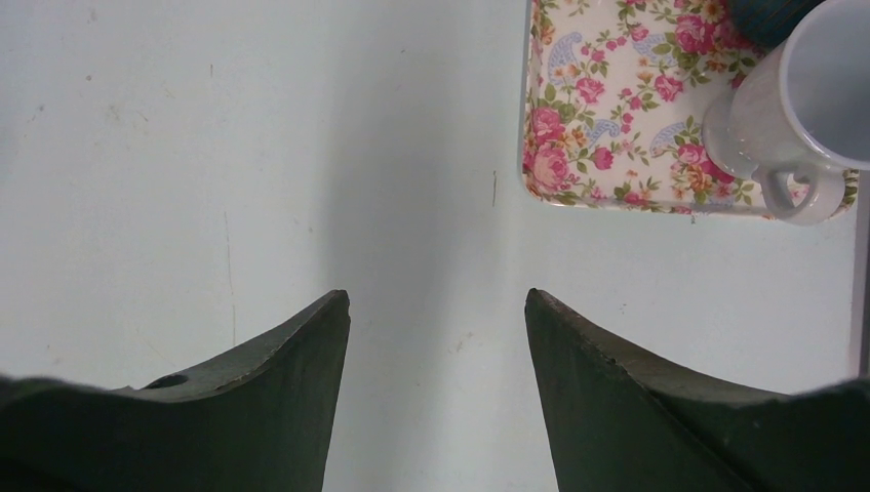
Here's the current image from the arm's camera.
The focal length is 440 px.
Which direction, right or left, would you tug the white mug located at (787, 127) to get it nearer the middle of the image? -> left
Suppose two copies of the flowered tray located at (635, 60) slid sideways at the same speed in opposite directions. Which way, left or right, is the one that exits the photo first going? -> right
Mirror this picture across its vertical midline: is the white mug located at (787, 127) now left or right of centre? -> left
Suppose a toy car drives from the flowered tray located at (635, 60) straight to the photo's left side. Does it have to cross the middle of the photo? -> yes
